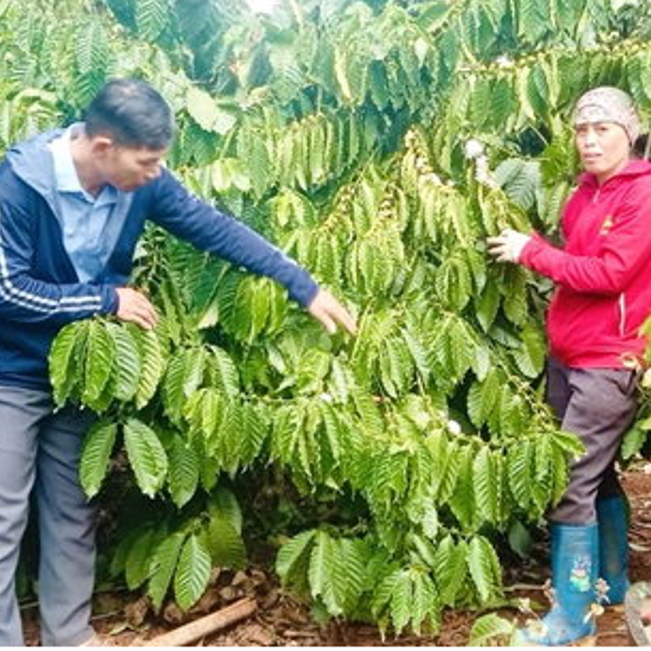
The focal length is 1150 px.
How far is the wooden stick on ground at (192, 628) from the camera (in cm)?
298.2
